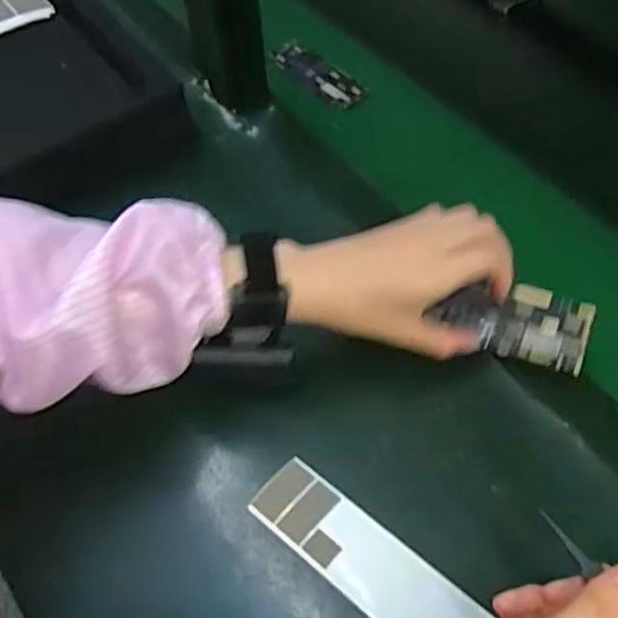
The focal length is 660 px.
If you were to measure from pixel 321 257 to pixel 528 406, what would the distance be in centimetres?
16.7

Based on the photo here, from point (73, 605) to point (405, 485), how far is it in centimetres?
24.5

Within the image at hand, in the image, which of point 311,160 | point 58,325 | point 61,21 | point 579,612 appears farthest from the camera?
point 61,21

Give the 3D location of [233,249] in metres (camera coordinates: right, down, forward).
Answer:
(-0.047, -0.037, 0.427)

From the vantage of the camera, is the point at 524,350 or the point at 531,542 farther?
the point at 524,350

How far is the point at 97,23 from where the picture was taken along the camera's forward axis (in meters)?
0.734

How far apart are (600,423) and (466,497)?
3.98 inches

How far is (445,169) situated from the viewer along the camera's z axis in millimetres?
578

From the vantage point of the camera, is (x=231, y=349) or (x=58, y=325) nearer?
(x=58, y=325)

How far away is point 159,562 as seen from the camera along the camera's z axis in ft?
1.536

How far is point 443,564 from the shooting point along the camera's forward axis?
1.279 feet

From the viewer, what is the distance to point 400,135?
2.019ft

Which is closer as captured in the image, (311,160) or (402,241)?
(402,241)

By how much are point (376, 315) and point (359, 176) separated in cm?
21.2

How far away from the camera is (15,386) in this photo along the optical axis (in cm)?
37.5

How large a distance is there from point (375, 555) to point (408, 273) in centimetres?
17.6

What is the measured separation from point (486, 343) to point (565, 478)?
0.102 meters

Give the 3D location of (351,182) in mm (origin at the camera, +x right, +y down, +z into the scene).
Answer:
(38, -109, 586)

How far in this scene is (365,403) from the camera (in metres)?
0.469

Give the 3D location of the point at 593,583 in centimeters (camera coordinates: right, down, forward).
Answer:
(12.5, 12.1, 27.4)

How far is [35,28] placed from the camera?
2.420 ft

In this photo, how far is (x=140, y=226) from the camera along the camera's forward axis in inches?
15.41

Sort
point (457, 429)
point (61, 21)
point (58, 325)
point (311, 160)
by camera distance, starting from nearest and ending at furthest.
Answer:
1. point (58, 325)
2. point (457, 429)
3. point (311, 160)
4. point (61, 21)
